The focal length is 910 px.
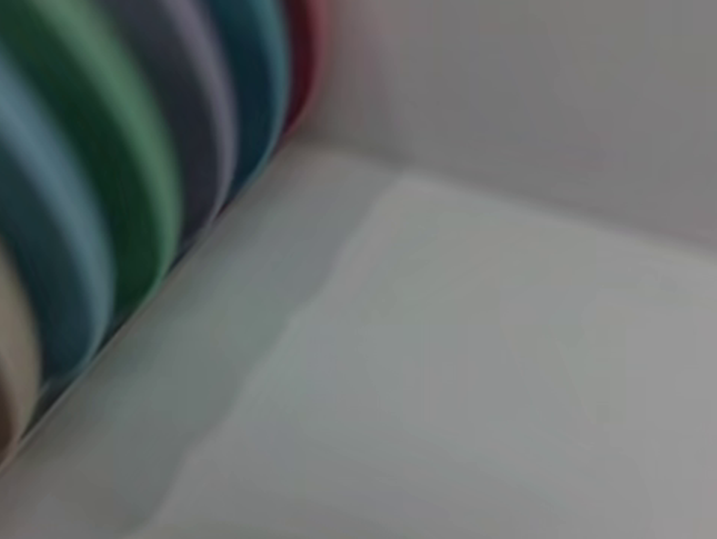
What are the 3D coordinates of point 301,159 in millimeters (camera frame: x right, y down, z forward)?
(-27, -52, 433)

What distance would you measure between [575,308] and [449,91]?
0.332ft

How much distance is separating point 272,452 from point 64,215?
11.4 cm

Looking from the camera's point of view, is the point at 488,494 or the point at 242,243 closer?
the point at 488,494

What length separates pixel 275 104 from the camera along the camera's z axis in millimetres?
329

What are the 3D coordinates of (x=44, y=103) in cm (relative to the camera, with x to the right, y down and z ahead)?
(-8.2, -4.3, 24.8)

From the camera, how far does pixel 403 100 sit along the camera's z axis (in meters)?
0.389

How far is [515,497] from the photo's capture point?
29.6 centimetres

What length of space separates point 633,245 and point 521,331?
64mm

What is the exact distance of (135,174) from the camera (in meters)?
0.273

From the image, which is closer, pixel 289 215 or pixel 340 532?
pixel 340 532

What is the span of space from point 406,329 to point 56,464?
0.135 m

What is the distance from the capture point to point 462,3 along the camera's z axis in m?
0.333

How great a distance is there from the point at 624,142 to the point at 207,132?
0.513ft

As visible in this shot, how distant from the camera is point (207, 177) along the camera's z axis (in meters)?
0.305

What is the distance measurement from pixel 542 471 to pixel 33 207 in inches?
6.95

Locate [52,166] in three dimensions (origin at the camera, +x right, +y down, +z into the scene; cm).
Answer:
(-8.0, -2.7, 24.9)

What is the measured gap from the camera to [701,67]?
0.306 metres

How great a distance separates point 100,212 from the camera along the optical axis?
0.891 feet

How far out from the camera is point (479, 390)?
0.328m
